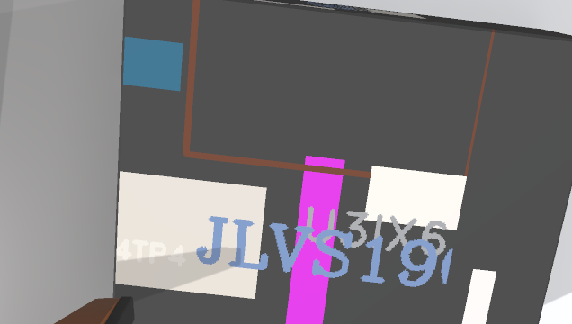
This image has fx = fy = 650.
The camera depth at the spot at (130,185) is 19 centimetres.
Relative to the camera, the spot at (211,289) sits at a depth of 20 centimetres.
Relative to the camera, the box at (338,190) sits at a depth of 19 centimetres.
The camera depth at the spot at (145,321) is 20 centimetres.
In the real scene, the box at (338,190) and the spot at (130,185) are separated by 6 centimetres, point to point.
In camera coordinates, the spot at (311,254) has a depth of 19 centimetres.
